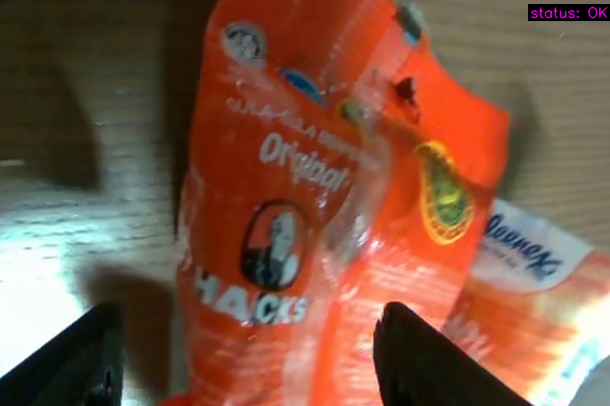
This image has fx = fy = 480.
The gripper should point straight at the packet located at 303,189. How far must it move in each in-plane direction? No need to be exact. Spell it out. Twelve millimetres to the right; twenty-six millimetres up.
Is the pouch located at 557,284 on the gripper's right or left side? Right.
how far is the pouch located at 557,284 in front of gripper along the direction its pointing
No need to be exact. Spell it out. Twenty-six millimetres.
